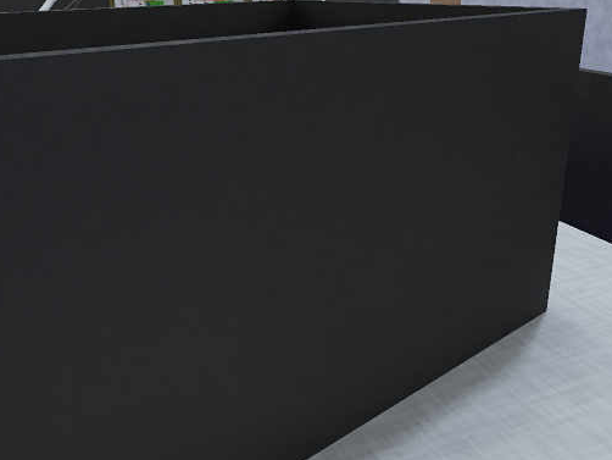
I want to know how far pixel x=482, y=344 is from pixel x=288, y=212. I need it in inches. 8 inches.
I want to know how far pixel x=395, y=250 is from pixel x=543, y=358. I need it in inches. 6 inches.
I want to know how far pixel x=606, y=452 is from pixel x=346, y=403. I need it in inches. 6 inches.
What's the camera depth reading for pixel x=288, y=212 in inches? 11 inches.
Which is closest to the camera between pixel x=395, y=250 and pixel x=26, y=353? Pixel x=26, y=353.
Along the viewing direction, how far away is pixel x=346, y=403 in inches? 14 inches.
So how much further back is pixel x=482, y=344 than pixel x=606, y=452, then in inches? 4 inches.
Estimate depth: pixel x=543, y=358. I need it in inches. 17 inches.
